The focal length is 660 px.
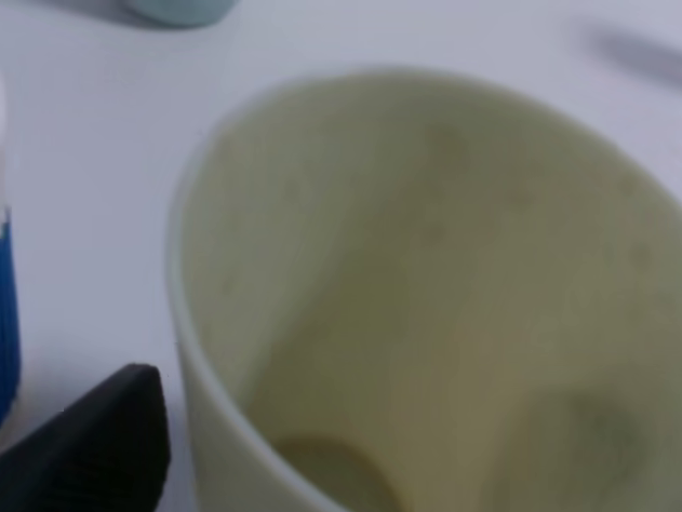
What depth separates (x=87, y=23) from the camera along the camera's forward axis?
0.895 ft

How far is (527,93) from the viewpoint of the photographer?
1.057ft

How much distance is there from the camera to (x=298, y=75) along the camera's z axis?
0.283 m

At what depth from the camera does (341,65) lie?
0.298 metres

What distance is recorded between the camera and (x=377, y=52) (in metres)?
0.316

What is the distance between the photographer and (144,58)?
0.864 feet

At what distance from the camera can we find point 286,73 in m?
0.282

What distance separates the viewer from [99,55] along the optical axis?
259 mm

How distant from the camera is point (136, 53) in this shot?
0.265 m
